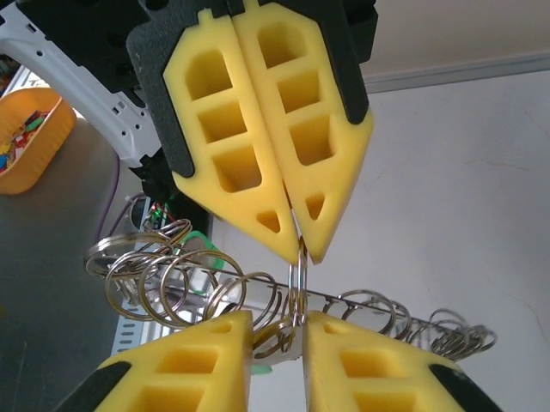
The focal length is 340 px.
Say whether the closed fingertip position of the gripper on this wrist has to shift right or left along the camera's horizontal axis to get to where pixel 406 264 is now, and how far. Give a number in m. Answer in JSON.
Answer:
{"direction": "right", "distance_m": 0.177}

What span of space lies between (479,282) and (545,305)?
0.070 meters

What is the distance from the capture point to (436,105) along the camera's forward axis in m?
0.591

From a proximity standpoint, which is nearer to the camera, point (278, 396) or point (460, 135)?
point (278, 396)

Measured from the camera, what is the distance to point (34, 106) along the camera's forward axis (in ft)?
2.409

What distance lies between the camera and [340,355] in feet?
0.227

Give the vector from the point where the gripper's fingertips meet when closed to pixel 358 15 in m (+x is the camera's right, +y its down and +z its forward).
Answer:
(0.029, -0.101, 0.024)

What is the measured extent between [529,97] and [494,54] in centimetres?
17.2

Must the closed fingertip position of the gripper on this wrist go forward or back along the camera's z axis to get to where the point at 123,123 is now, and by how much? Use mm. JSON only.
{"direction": "forward", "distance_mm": 307}

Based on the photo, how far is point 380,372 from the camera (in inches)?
2.78

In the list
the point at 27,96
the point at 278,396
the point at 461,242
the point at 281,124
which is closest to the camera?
the point at 281,124

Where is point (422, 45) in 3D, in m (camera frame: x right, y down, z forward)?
(0.296, -0.318, 0.664)

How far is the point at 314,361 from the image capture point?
6.7 cm

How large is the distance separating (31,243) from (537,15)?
0.994 metres

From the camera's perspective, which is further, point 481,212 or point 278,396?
point 481,212

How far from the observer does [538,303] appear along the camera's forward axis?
1.316ft

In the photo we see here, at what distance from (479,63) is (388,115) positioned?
24.2 cm

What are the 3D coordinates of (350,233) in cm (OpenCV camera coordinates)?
(11.1, 4.0, 49.0)

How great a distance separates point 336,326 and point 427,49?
0.744 metres

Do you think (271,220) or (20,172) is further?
(20,172)

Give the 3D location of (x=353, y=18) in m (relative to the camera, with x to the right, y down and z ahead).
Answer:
(0.028, -0.066, 0.118)

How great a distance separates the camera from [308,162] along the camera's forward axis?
0.290ft

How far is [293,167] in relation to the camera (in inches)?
3.15

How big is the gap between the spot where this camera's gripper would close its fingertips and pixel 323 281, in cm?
37.8

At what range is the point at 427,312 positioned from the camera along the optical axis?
41.6 cm

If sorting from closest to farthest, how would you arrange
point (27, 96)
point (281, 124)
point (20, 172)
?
point (281, 124) → point (20, 172) → point (27, 96)

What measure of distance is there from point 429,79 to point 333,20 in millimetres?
667
